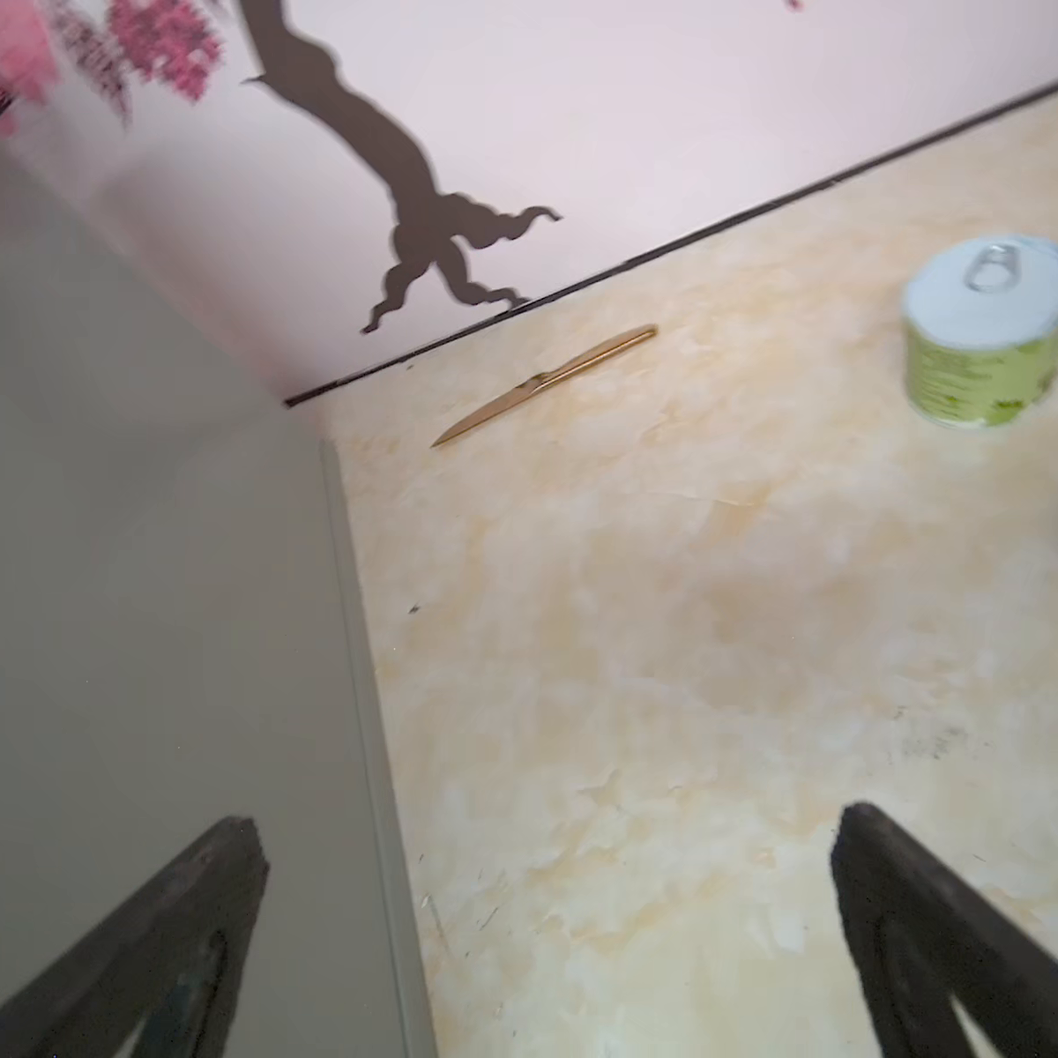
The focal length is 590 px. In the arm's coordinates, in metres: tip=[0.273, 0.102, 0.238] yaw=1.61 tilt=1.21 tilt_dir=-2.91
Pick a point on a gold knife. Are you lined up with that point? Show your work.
Gold knife: at (637, 336)
Spot straight below the gripper: (779, 953)
Gap right in the picture ≈ -0.013 m
Gap up in the picture ≈ 0.392 m
Picture right, in the arm's axes = (cos(yaw), sin(yaw)) = (cos(1.61), sin(1.61)) = (-0.039, 0.999)
Picture up, in the arm's axes = (-sin(yaw), cos(yaw)) = (-0.999, -0.039)
Move = gap right * picture right + gap up * picture up = -0.013 * (-0.039, 0.999) + 0.392 * (-0.999, -0.039) = (-0.391, -0.028) m
Goal = tip + move = (0.273, 0.102) + (-0.391, -0.028) = (-0.118, 0.074) m
Length of the move = sqrt((-0.391)^2 + (-0.028)^2) = 0.392 m
Lined up (within 0.02 m)? 0.392 >= 0.02, so no
